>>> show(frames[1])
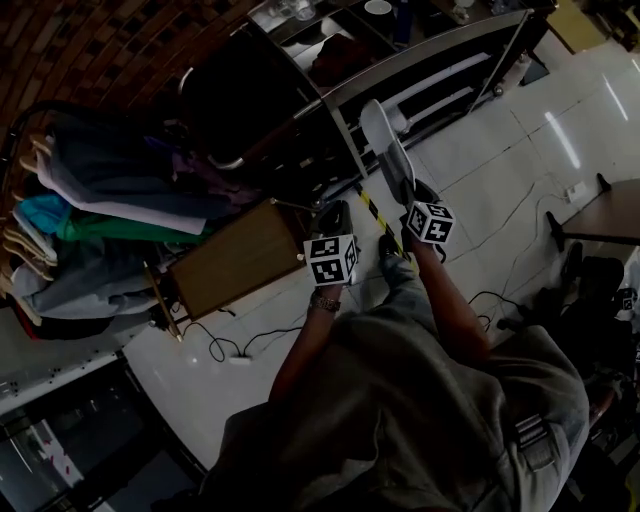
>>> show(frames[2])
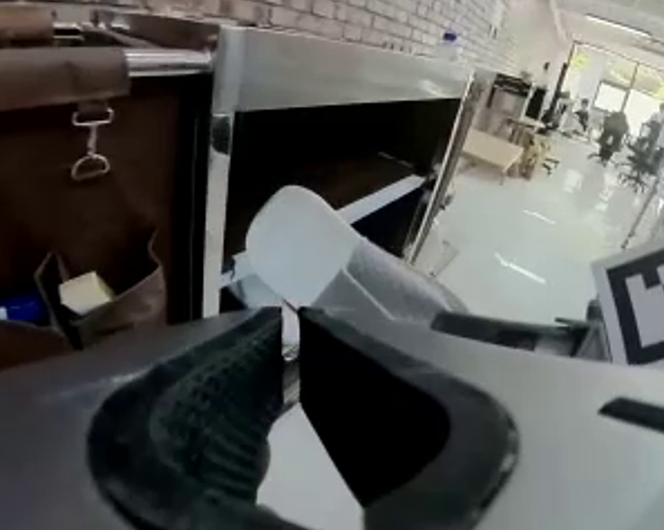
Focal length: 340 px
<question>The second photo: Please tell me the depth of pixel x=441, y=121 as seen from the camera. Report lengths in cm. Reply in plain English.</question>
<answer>Pixel x=441, y=121 appears at a camera distance of 86 cm.</answer>
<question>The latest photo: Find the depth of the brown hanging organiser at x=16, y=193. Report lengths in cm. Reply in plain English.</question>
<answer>The brown hanging organiser at x=16, y=193 lies at roughly 20 cm from the camera.</answer>
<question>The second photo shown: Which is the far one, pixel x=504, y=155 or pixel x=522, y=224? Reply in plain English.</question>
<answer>Between pixel x=504, y=155 and pixel x=522, y=224, the one lying at greater depth is pixel x=522, y=224.</answer>
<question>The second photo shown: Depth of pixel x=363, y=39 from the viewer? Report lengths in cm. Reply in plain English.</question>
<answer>Pixel x=363, y=39 sits 112 cm from the camera.</answer>
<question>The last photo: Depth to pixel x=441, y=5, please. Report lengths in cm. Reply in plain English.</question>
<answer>The range from the camera to pixel x=441, y=5 is 147 cm.</answer>
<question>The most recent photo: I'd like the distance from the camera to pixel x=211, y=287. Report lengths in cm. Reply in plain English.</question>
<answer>Relative to the camera, pixel x=211, y=287 sits at a depth of 41 cm.</answer>
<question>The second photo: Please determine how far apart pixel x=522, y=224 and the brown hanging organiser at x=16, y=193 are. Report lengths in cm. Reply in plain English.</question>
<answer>Taking depth into account, pixel x=522, y=224 and the brown hanging organiser at x=16, y=193 are 344 cm apart.</answer>
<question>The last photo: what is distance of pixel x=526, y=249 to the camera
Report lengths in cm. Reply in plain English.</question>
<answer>Pixel x=526, y=249 is at a depth of 266 cm.</answer>
